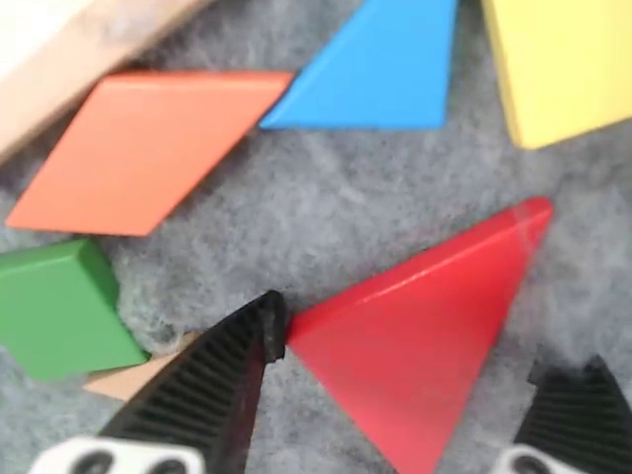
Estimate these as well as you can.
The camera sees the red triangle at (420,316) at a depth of 4.2 in.
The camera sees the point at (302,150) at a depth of 3.7 in.
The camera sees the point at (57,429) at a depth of 5.6 in.
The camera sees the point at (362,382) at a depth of 4.7 in.
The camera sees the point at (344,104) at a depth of 3.2 in.
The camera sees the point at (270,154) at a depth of 3.8 in.
